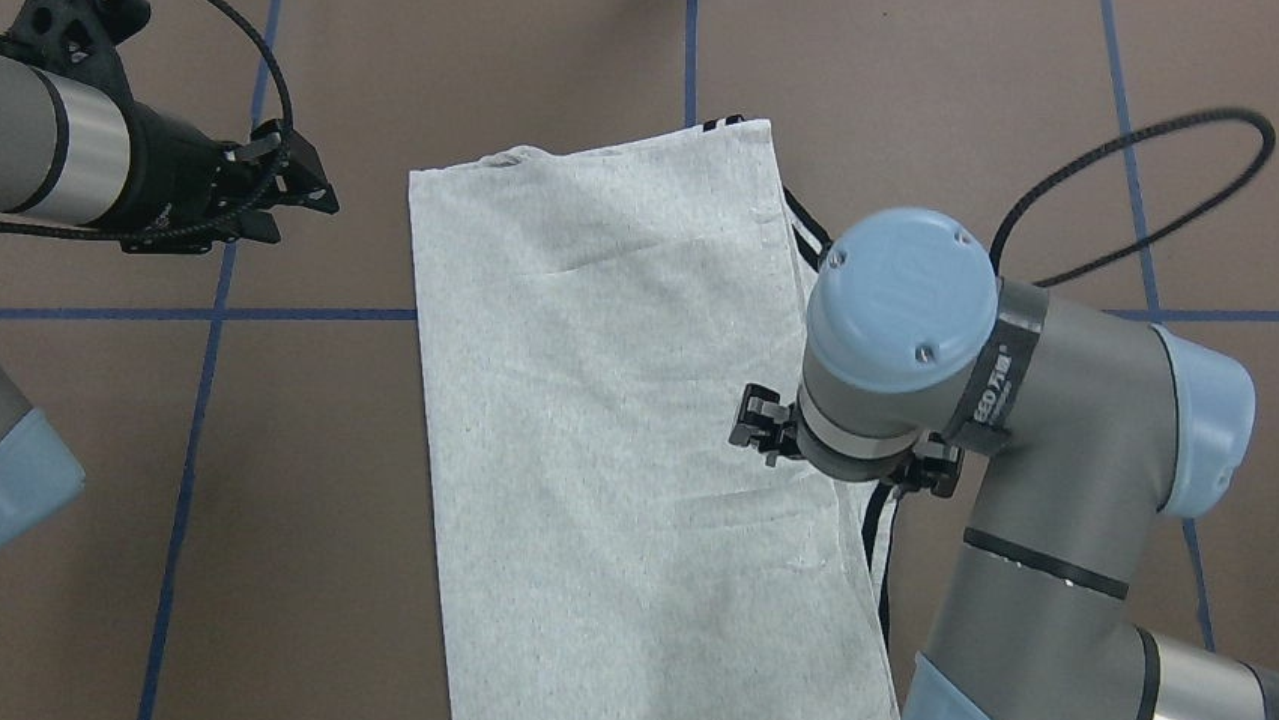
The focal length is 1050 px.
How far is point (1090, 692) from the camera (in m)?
0.446
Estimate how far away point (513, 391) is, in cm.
86.6
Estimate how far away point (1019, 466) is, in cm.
46.1
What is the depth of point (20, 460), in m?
0.521
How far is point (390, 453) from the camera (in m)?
0.853
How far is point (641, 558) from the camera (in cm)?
81.6
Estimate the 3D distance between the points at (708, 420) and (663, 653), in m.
0.193
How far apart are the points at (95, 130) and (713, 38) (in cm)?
60.9
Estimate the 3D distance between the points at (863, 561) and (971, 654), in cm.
36.0
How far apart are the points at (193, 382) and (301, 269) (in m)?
0.130
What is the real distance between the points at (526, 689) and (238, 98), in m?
0.617
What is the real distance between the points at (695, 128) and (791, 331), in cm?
21.0
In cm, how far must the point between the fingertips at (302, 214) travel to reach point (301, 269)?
17.7
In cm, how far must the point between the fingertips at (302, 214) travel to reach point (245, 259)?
20.5
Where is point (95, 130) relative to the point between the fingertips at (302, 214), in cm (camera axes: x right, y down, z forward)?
-2.2, 0.3, -21.1
